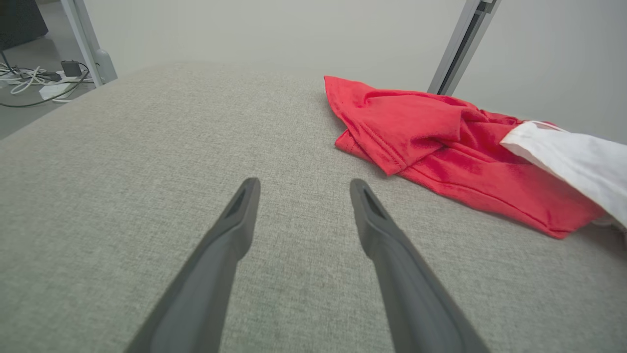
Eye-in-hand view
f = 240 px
**Question:** i need the depth for the garment at (431,141)
**Answer:** Estimated at 0.205 metres.

**Question:** What's the range from the camera to pixel (552,153)?
**Answer:** The camera is 0.180 metres from pixel (552,153).

**Question:** Compute the depth of pixel (343,194) in camera coordinates.
**Answer:** Roughly 0.181 metres.

